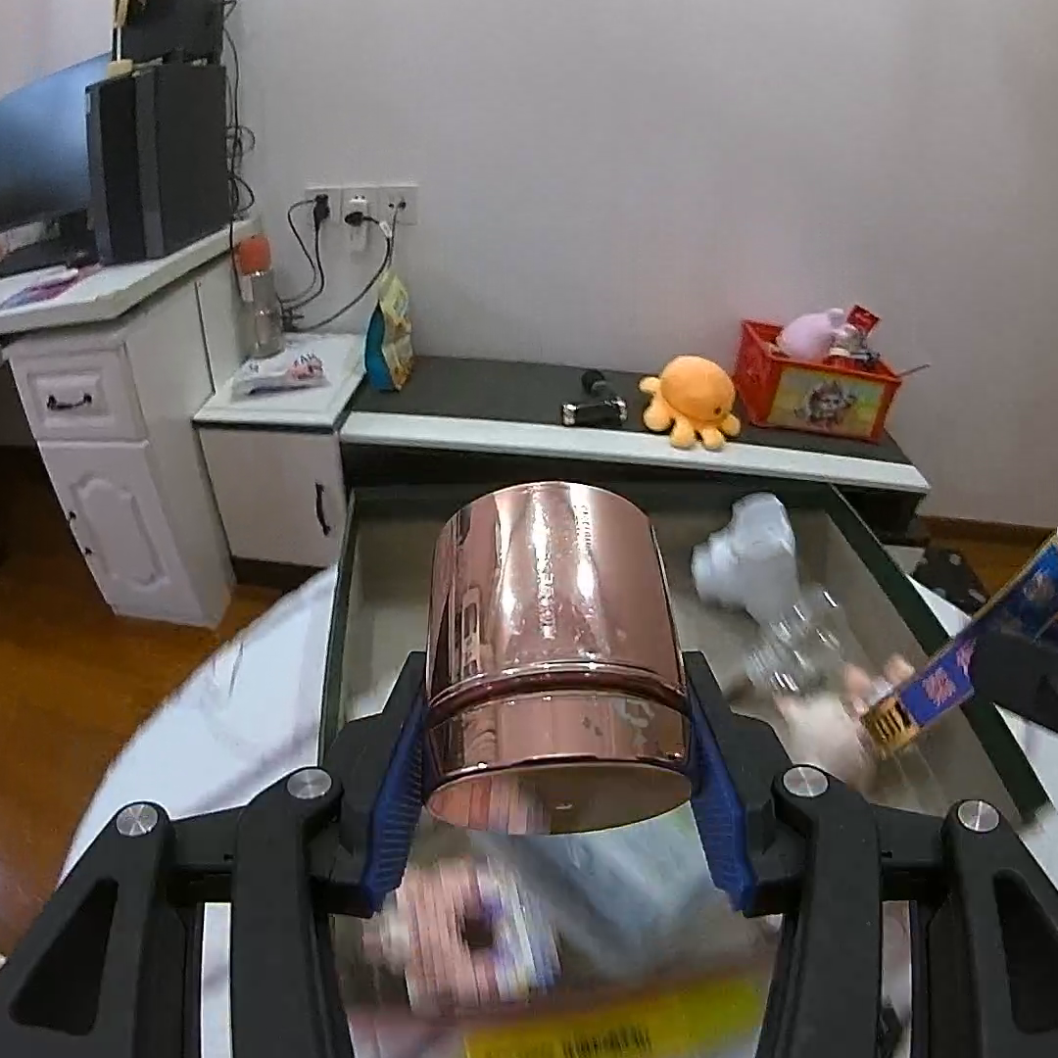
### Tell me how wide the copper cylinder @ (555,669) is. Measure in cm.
4 cm

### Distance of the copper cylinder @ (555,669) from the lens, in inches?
3 in

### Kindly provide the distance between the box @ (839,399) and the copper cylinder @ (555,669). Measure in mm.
1241 mm

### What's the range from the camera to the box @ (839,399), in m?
1.14 m

